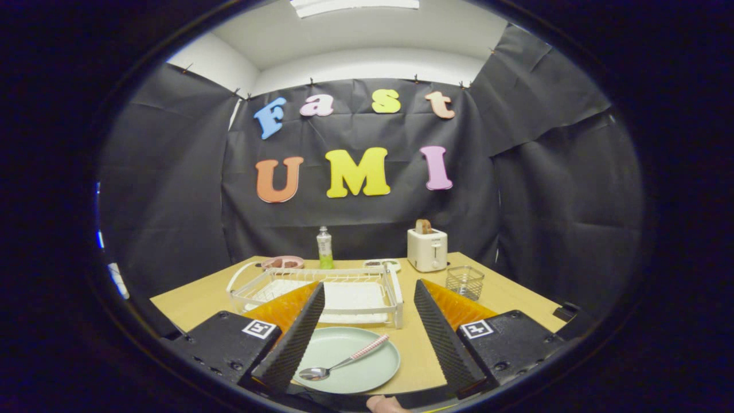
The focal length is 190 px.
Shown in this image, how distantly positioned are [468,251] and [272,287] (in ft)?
3.381

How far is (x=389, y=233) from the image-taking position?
0.986 meters

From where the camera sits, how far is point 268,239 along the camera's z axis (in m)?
0.945

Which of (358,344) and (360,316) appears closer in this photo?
(358,344)

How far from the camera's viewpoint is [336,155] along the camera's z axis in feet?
3.238

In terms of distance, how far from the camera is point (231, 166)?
90.8 centimetres

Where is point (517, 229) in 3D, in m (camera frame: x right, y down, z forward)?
(0.794, 0.117, 0.772)

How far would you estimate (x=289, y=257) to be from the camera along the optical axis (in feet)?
2.713

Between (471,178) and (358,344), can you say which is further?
(471,178)

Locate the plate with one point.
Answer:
(367, 367)

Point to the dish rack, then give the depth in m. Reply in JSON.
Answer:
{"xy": [353, 295], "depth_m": 0.476}

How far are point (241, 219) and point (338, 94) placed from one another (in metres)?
1.115

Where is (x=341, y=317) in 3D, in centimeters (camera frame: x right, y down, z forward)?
(-6.9, 27.2, 34.3)

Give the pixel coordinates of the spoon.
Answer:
(343, 363)

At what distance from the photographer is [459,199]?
39.51 inches

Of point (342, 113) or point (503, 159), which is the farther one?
point (342, 113)

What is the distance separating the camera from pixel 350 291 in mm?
500

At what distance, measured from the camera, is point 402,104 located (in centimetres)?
100.5

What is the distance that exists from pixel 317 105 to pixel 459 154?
3.173 ft

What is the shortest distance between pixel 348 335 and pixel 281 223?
2.796 ft
